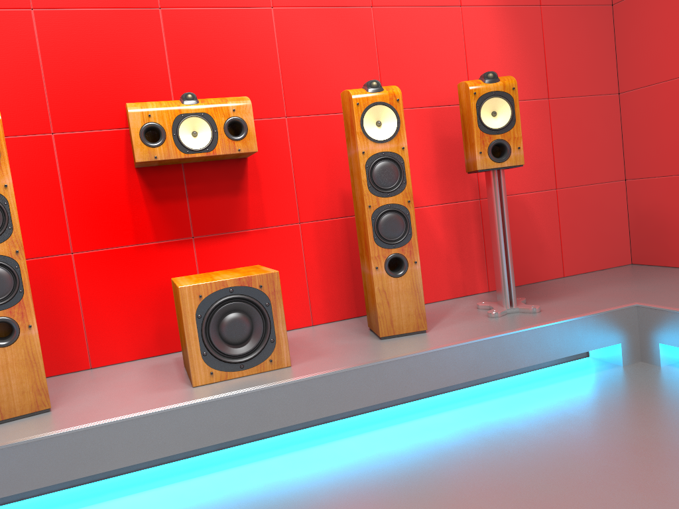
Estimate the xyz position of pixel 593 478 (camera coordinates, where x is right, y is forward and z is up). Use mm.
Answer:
(696, 1610, -615)

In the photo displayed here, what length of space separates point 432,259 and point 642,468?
156 centimetres

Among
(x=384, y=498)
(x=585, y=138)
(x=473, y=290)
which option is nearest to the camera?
(x=384, y=498)

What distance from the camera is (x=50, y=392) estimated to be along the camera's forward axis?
2.23m

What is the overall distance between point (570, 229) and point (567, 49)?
3.29 ft

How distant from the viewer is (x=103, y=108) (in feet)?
8.14

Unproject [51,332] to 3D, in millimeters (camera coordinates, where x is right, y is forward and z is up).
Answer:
(-1202, 2454, -325)

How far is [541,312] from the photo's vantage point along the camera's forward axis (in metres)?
2.55

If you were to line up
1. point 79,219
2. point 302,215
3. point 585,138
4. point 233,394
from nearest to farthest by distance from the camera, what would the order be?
point 233,394 < point 79,219 < point 302,215 < point 585,138

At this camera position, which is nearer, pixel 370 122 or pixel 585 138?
pixel 370 122

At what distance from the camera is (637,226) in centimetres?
342

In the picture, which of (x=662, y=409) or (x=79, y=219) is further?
(x=79, y=219)

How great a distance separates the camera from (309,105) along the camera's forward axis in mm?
2783

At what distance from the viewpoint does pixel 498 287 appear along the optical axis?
2.67m

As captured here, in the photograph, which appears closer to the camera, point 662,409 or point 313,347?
point 662,409

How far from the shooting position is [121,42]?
2493mm

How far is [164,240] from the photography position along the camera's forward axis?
2.59 m

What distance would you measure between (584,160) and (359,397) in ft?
6.90

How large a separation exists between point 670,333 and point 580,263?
3.44 feet

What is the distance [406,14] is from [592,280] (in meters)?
1.70

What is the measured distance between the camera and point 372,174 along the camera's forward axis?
2350mm

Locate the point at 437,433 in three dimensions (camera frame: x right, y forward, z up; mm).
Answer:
(337, 2029, -619)

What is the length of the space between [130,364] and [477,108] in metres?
1.84
